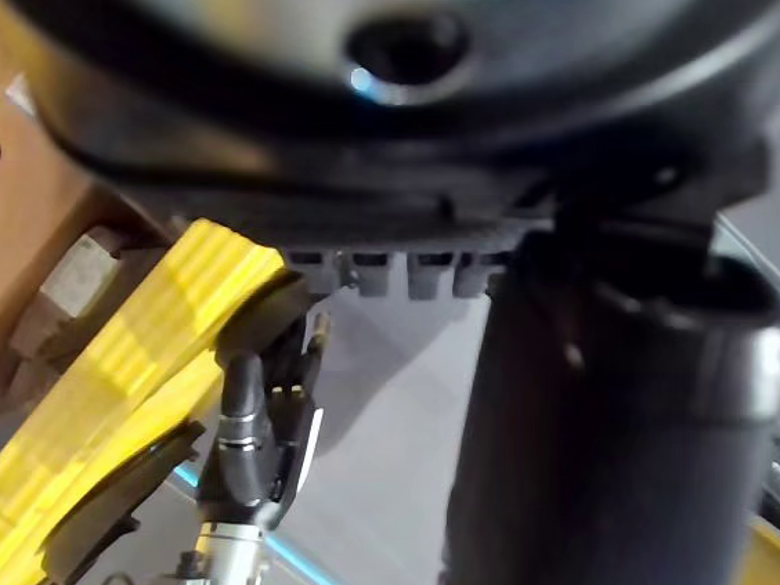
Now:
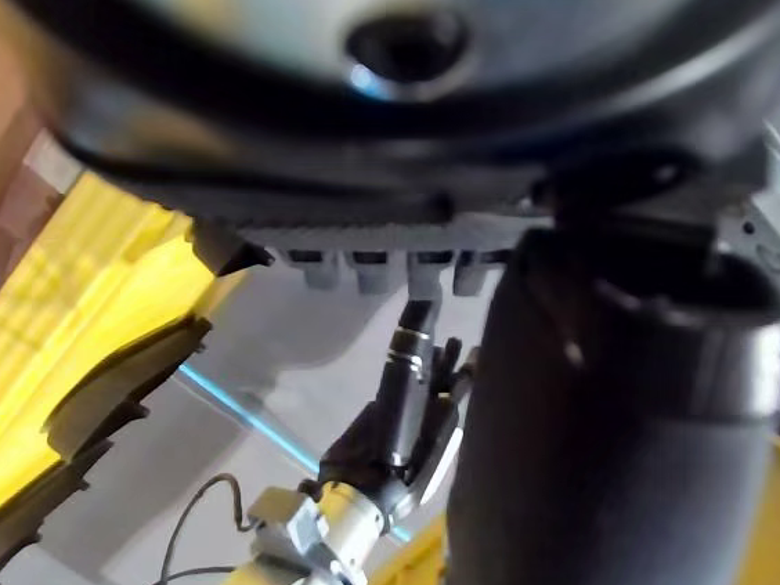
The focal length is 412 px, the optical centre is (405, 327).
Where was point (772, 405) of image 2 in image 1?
on the gripper
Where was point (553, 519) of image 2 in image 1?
on the gripper
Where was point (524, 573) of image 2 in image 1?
on the gripper
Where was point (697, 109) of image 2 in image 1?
on the gripper
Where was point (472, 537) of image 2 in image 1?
on the gripper
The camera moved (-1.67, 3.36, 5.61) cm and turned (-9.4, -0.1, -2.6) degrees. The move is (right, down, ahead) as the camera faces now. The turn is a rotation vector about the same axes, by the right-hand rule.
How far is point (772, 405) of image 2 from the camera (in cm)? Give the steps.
Match in image 1: it moves with the camera, so can't triangulate
Depth ≈ 4.1 cm
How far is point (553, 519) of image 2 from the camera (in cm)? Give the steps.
Match in image 1: it moves with the camera, so can't triangulate
Depth ≈ 5.1 cm
